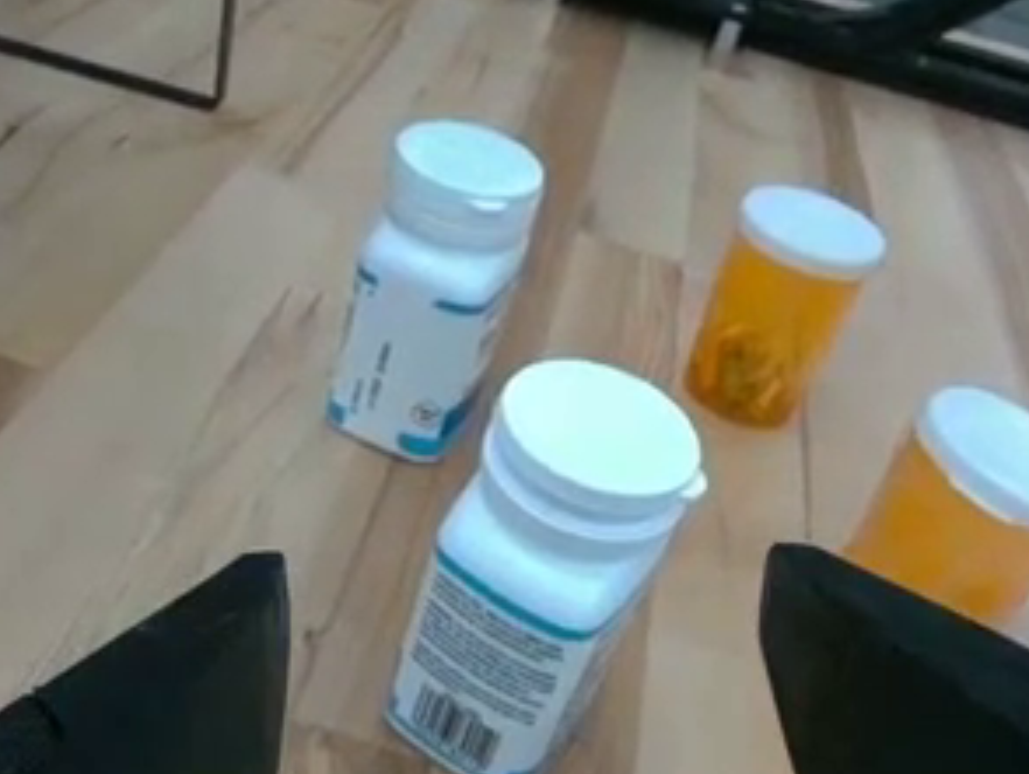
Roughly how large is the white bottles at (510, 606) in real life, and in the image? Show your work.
True size ≈ 9.3 cm
Endpoints: (427, 758), (636, 378)
Size in the image = √((636 - 427)² + (758 - 378)²) = 434 px
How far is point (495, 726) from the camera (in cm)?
22.8
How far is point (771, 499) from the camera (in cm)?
34.4
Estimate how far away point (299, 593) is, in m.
0.275
